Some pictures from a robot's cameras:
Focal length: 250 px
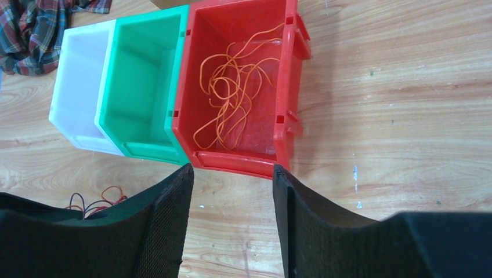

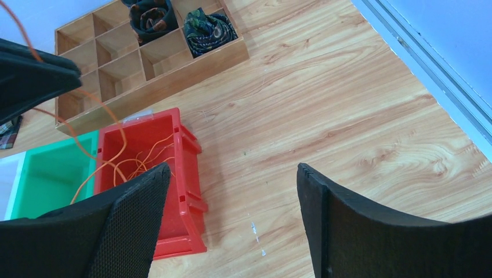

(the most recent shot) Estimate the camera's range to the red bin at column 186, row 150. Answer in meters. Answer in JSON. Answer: {"value_m": 0.329}
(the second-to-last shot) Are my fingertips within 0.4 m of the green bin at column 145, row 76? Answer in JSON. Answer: {"value": true}
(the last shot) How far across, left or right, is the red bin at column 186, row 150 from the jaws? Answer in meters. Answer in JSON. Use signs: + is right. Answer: {"right_m": -0.071}
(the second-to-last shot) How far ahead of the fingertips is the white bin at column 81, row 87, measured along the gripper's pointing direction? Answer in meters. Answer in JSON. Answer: {"value_m": 0.237}
